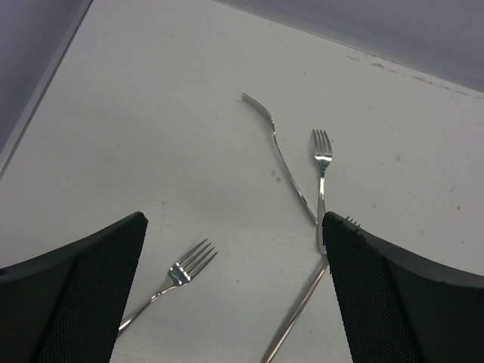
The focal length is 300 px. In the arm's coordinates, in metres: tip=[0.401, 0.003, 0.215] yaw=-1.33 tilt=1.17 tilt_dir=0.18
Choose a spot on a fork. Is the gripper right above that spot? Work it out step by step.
Fork: pixel (190, 264)
Going straight down, the gripper lands at: (210, 260)
Offset right in the picture ≈ -0.022 m
Offset up in the picture ≈ -0.004 m
Picture right, in the arm's axes = (cos(yaw), sin(yaw)) = (cos(-1.33), sin(-1.33)) = (0.238, -0.971)
Picture up, in the arm's axes = (-sin(yaw), cos(yaw)) = (0.971, 0.238)
Move = offset right * picture right + offset up * picture up = -0.022 * (0.238, -0.971) + (-0.004) * (0.971, 0.238) = (-0.009, 0.020) m
New position = tip + move = (0.401, 0.003) + (-0.009, 0.020) = (0.392, 0.023) m
Length of the move = sqrt((-0.009)^2 + 0.020^2) = 0.022 m
Lined up (within 0.02 m)? 0.022 >= 0.02, so no
